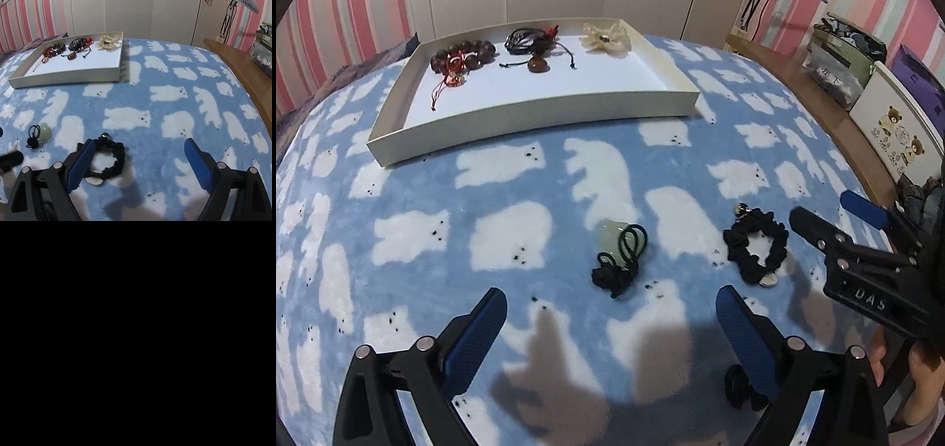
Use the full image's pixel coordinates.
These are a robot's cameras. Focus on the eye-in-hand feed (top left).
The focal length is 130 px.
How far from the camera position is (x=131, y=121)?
0.648 ft

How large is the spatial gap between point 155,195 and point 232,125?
0.619 feet

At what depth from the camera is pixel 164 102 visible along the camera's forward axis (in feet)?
0.73

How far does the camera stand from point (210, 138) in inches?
7.01

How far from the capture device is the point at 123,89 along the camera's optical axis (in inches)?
9.49

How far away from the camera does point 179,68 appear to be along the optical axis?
290mm

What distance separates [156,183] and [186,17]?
1.18 meters

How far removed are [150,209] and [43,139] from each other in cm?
18.8

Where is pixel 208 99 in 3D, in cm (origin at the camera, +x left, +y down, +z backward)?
(-15.1, -2.2, -23.1)

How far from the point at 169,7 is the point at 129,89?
3.286 feet

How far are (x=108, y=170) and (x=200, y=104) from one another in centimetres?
19.5

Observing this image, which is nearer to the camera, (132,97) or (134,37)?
(132,97)

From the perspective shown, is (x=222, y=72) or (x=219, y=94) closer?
(x=219, y=94)

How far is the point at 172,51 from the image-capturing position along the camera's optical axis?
0.35m

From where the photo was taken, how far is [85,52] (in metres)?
0.34

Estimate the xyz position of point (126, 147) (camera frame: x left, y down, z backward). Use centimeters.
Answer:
(1.4, 5.1, -17.1)

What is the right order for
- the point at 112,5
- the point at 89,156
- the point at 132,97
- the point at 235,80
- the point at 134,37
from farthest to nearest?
the point at 134,37 → the point at 112,5 → the point at 235,80 → the point at 132,97 → the point at 89,156

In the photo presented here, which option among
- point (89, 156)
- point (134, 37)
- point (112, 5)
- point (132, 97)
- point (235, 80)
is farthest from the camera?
point (134, 37)

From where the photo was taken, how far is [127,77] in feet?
0.86

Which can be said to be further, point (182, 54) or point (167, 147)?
point (182, 54)

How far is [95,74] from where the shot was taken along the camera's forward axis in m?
0.23

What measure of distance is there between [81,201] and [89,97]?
178 millimetres

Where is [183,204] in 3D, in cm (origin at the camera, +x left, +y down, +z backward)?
(-5.9, 12.0, -11.9)
